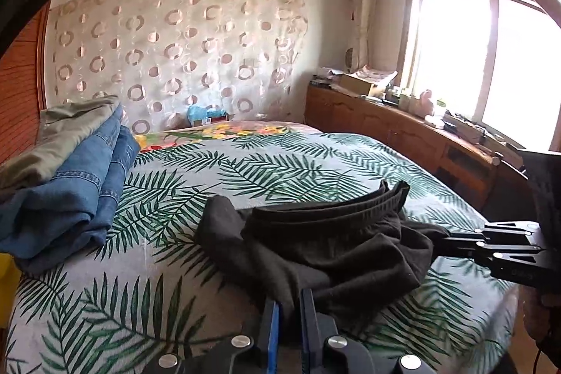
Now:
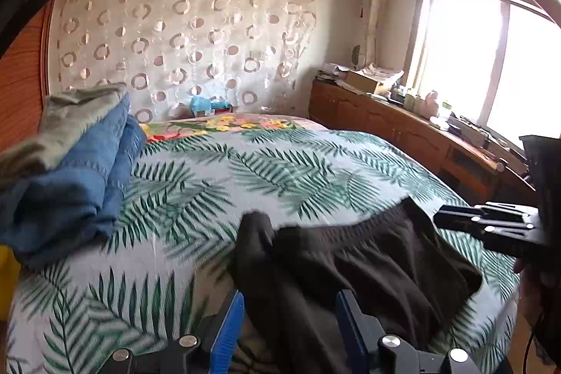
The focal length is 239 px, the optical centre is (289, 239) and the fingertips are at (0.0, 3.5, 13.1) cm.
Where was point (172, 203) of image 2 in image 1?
[163, 209]
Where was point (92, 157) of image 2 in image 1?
[86, 168]
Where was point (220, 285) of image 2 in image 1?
[206, 285]
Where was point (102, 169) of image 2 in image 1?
[95, 179]
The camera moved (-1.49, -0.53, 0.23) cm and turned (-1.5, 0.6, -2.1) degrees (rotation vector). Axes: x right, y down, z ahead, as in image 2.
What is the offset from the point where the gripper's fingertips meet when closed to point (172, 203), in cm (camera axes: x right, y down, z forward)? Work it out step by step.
Same point in image 1: (163, 209)
Lens distortion: too large to triangulate
Depth by eye ≈ 22.7 cm
Right of the camera ≈ -12.3 cm
Down from the camera ≈ -3.8 cm
Offset = (right, down, depth) - fingertips = (-12.3, -3.8, 22.7) - (0.0, 3.5, 13.1) = (-12.3, -7.3, 9.6) cm
Between the fingers? no
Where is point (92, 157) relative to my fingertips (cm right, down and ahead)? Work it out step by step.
Same point in image 1: (86, 168)
Lens distortion: too large to triangulate
Depth by eye ≈ 15.3 cm
Right of the camera ≈ -18.1 cm
Down from the camera ≈ -7.5 cm
Offset = (right, down, depth) - fingertips = (-18.1, -7.5, 15.3) - (0.0, 3.5, 13.1) = (-18.1, -11.0, 2.2) cm
Between the fingers? no
